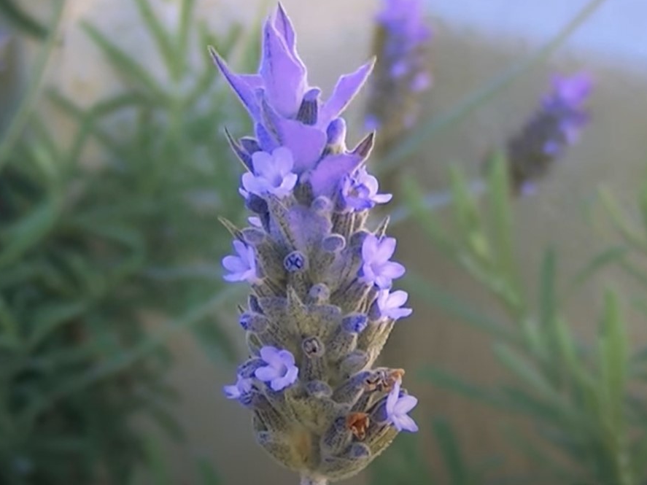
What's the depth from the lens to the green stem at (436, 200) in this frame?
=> 34.2cm
